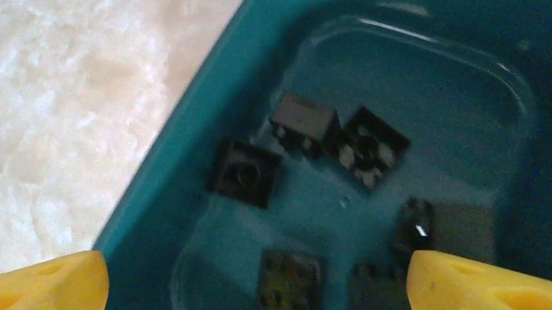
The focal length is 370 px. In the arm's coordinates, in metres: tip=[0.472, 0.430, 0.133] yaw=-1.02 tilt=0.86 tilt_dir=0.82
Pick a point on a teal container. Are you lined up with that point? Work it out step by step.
Teal container: pixel (420, 27)
Going straight down, the gripper lands at: (312, 270)
Offset right in the image ~ 0.069 m
Offset up in the image ~ 0.131 m
Image right, in the arm's axes = (cos(yaw), sin(yaw)) = (cos(-1.02), sin(-1.02)) = (0.523, -0.852)
Image up, in the arm's axes = (-sin(yaw), cos(yaw)) = (0.852, 0.523)
Move = offset right * image right + offset up * image up = 0.069 * (0.523, -0.852) + 0.131 * (0.852, 0.523) = (0.148, 0.010) m
New position = tip + move = (0.472, 0.430) + (0.148, 0.010) = (0.620, 0.440) m
Distance to move = sqrt(0.148**2 + 0.010**2) = 0.148 m
Lined up (within 0.02 m)? 0.148 >= 0.02, so no
